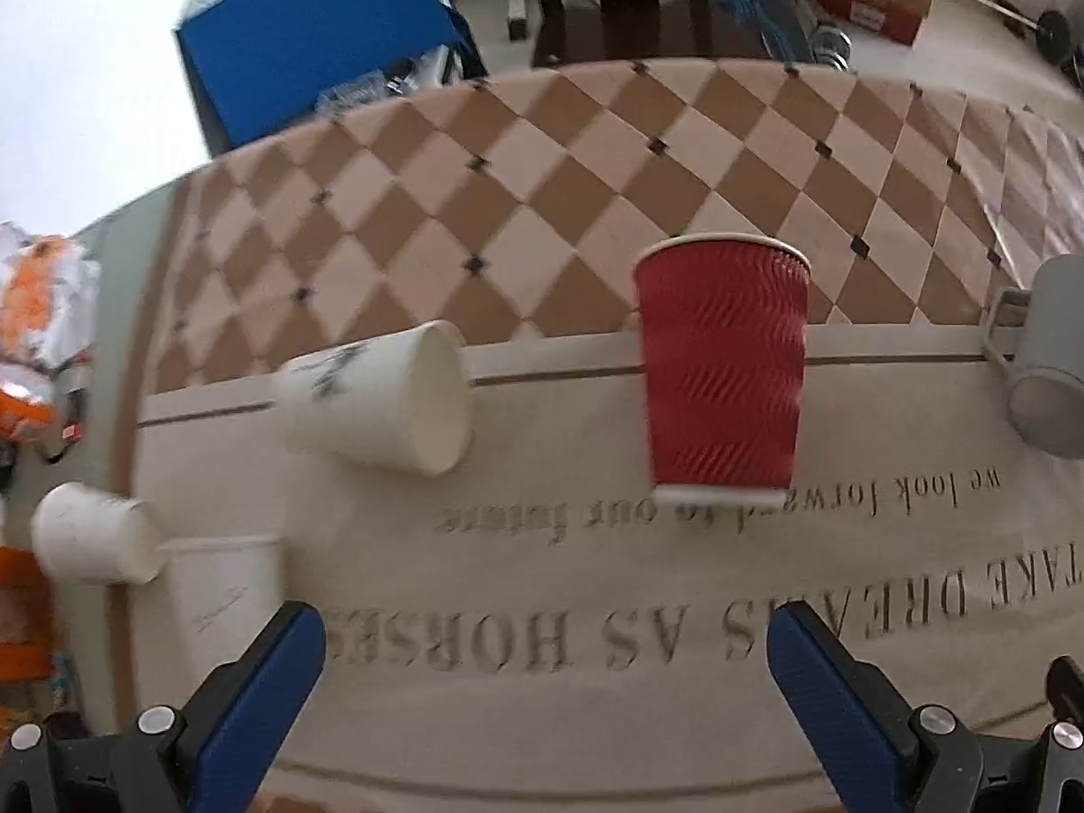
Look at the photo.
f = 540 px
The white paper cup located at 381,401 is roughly 62 mm across.
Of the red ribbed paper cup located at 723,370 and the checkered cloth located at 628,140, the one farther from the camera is the checkered cloth.
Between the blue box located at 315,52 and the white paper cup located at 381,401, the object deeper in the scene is the blue box.
